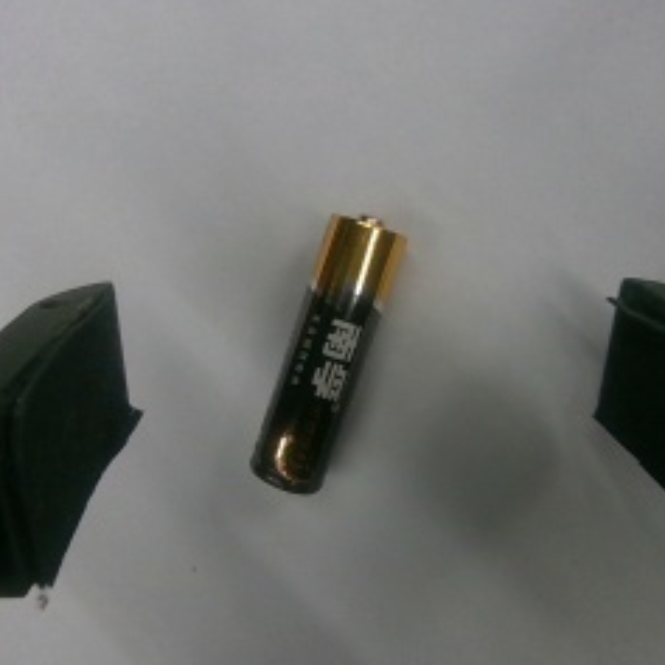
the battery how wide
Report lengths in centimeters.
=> Probably around 1.2 cm.
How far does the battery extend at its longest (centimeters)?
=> I'd guess 4.9 cm.
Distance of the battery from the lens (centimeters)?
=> Roughly 10.5 cm.
